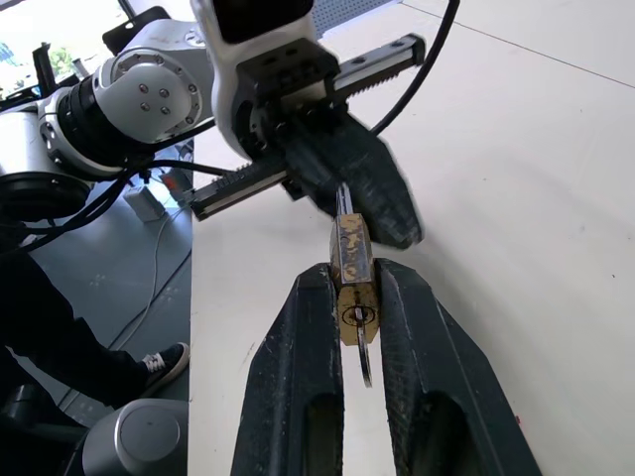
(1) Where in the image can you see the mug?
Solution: I don't see the mug anywhere in the frame.
(2) At which pixel can you see a brass padlock, and how far away, in cm?
Solution: (350, 260), 9 centimetres
(3) Quick one: depth of the point at (507, 190), in cm? A rough figure will do.
Solution: The camera is 26 centimetres from the point at (507, 190).
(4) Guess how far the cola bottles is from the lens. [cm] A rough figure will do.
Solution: I don't see the cola bottles anywhere in the frame.
